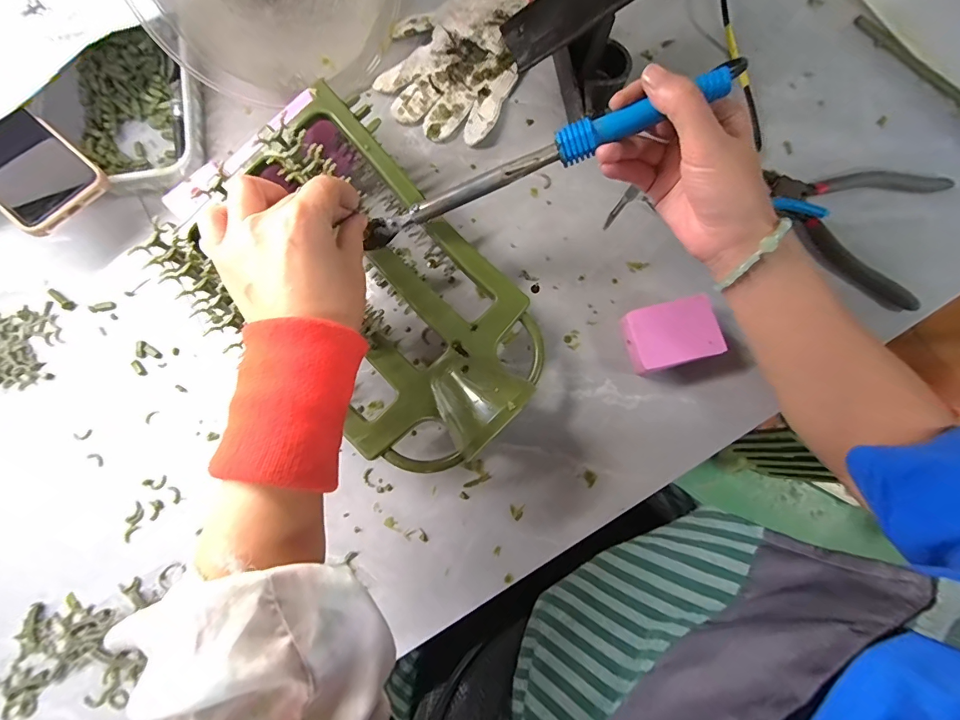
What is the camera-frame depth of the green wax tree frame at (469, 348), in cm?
33.0
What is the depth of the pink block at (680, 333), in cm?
37.9
